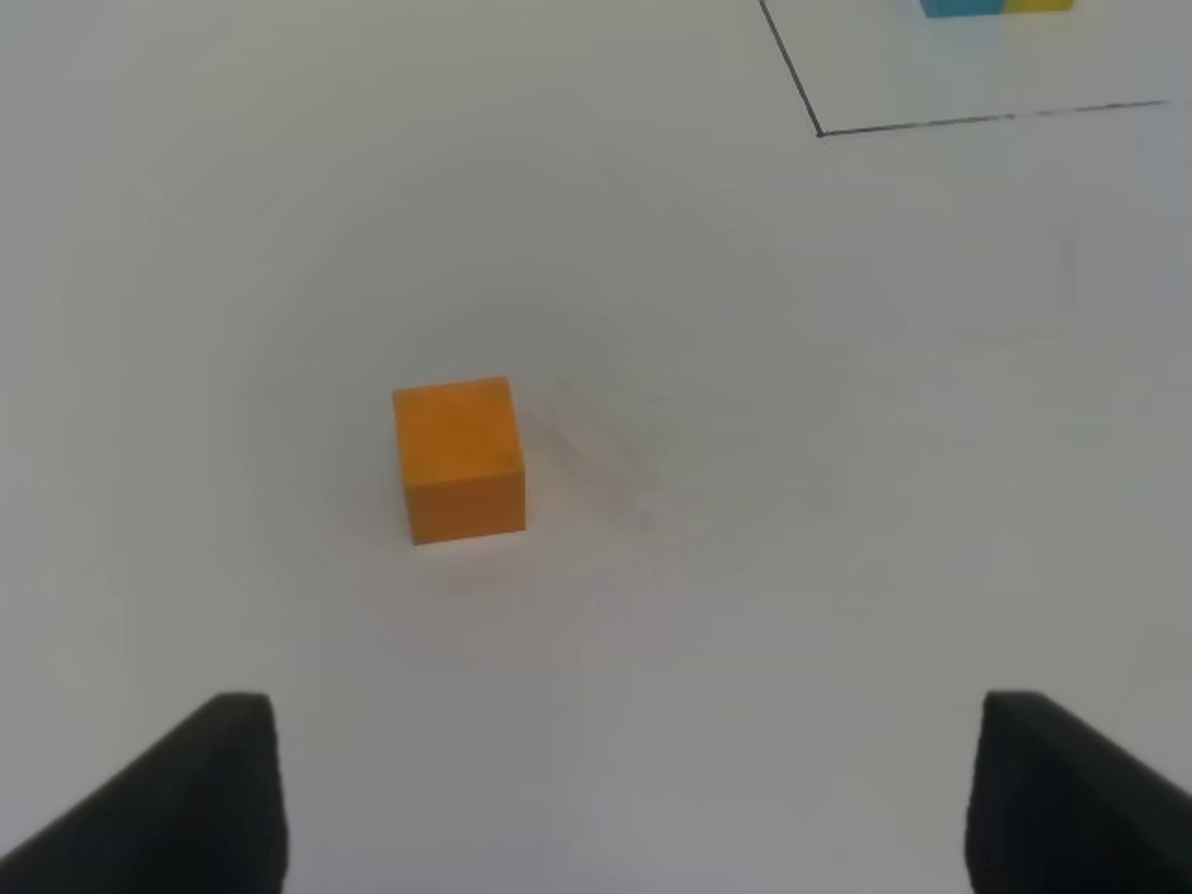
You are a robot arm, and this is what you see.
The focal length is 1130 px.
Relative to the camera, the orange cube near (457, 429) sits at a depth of 14.4 in.
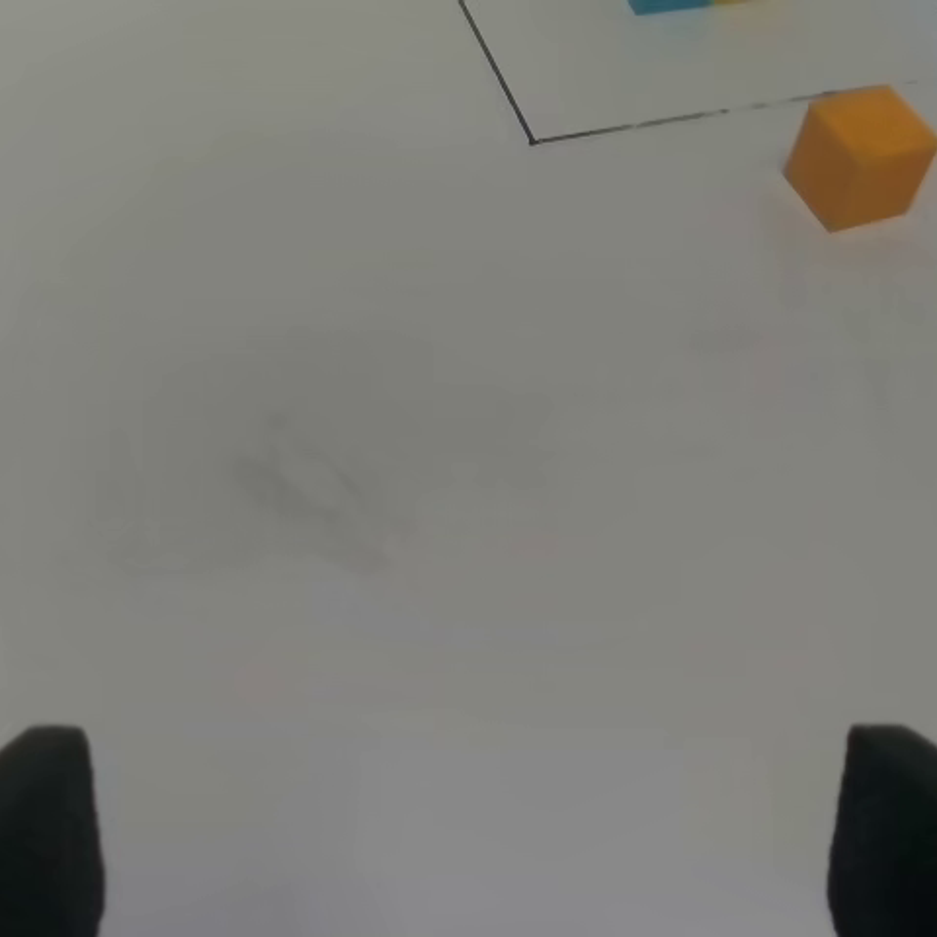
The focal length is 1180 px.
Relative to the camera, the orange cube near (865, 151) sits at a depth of 18.6 in.
